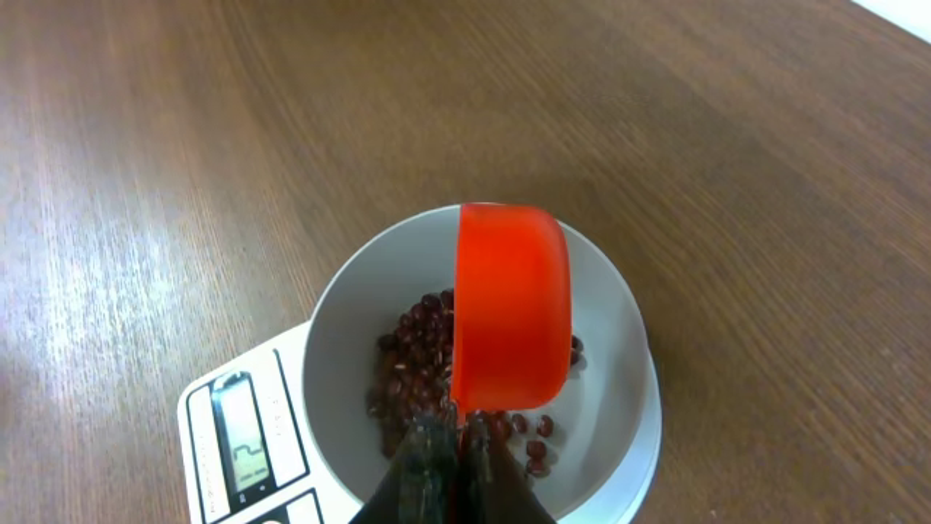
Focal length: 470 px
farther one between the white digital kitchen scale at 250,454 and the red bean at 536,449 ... the white digital kitchen scale
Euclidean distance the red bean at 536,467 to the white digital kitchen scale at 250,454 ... 0.136 m
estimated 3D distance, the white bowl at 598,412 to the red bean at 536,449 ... 0.028 m
